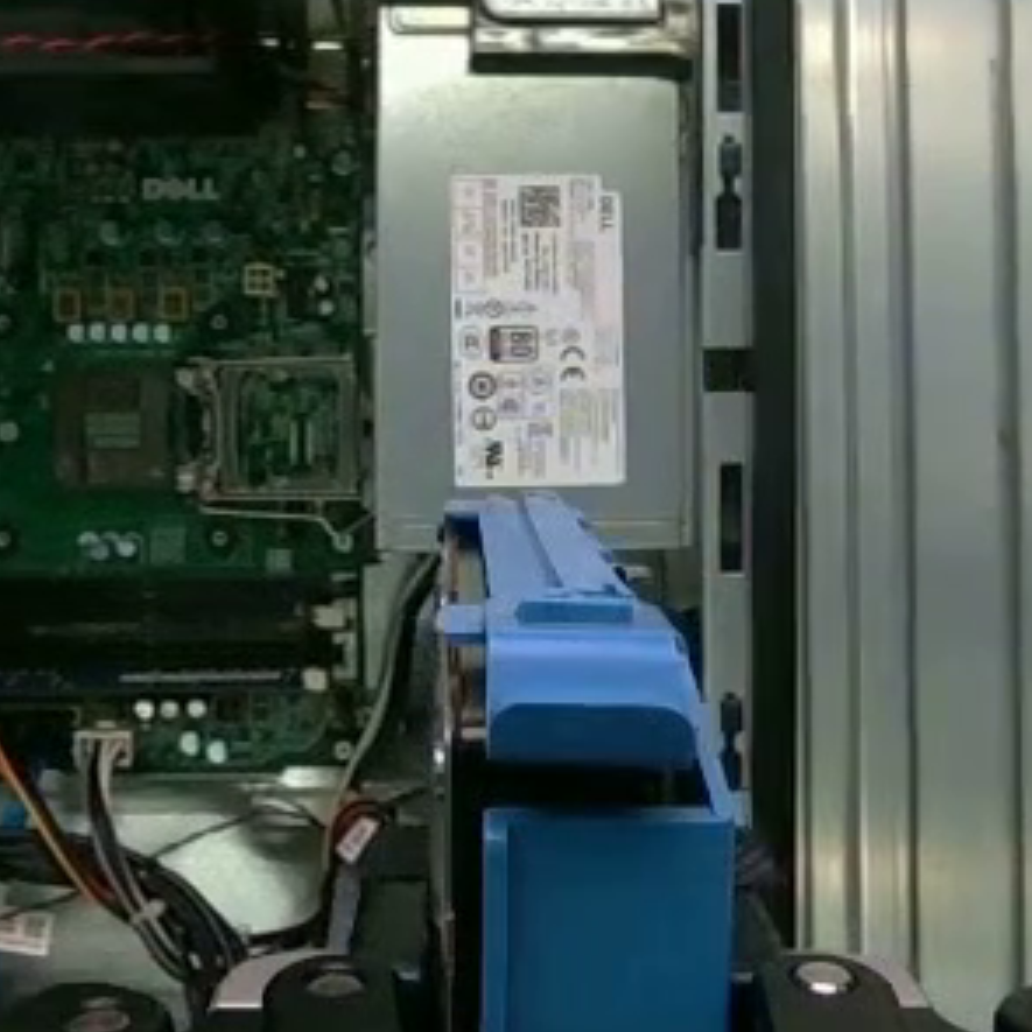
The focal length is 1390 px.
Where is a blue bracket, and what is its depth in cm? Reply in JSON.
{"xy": [606, 900], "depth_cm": 11.5}
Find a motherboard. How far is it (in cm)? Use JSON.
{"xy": [8, 428], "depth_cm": 47.8}
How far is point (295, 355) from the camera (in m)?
0.483
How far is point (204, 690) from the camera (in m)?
0.471
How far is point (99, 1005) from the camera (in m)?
0.110
